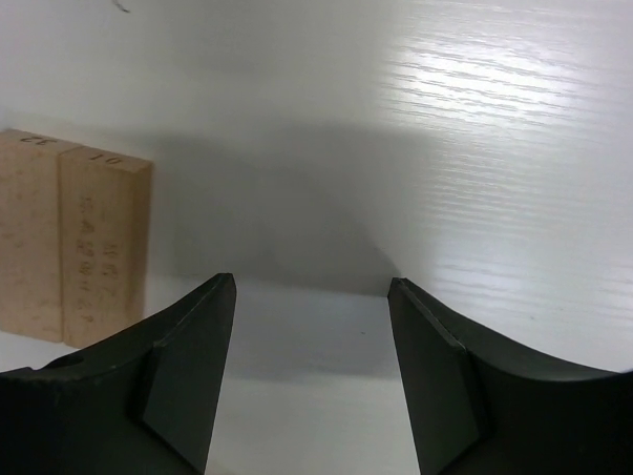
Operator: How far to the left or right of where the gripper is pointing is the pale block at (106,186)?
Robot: left 6.5 centimetres
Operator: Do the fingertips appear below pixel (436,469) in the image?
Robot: no
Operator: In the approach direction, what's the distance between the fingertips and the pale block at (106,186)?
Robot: 1.6 centimetres
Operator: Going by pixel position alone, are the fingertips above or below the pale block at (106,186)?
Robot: below
